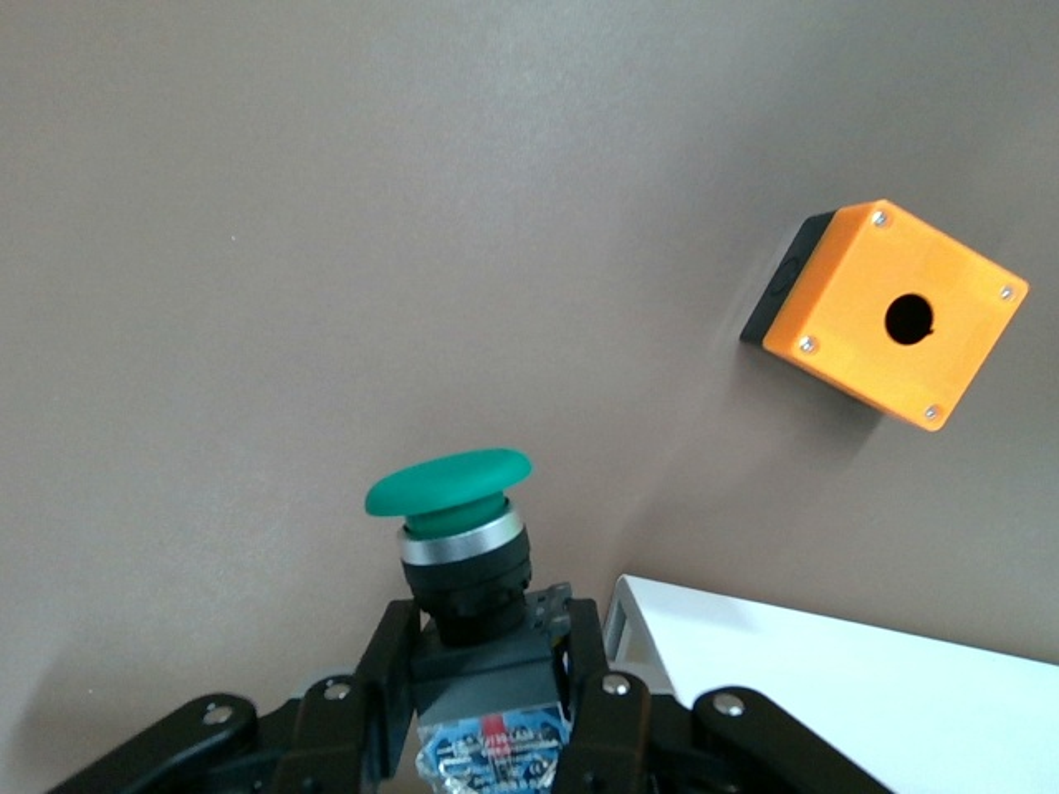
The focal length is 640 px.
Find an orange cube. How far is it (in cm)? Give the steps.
Position in the image: (894, 313)
Edges: (787, 253), (981, 364)
Apparent size = sqrt((981 - 787)^2 + (364 - 253)^2) = 224 px
True size: about 9.6 cm
Distance from the camera = focal length * true size / apparent size = 640 * 9.6 / 224 = 27.4 cm
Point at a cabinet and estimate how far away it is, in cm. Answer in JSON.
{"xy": [828, 695], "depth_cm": 26.0}
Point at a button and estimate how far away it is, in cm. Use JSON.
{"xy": [449, 497], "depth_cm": 13.6}
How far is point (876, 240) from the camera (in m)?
0.26
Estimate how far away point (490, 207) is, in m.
0.31
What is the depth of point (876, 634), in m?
0.34
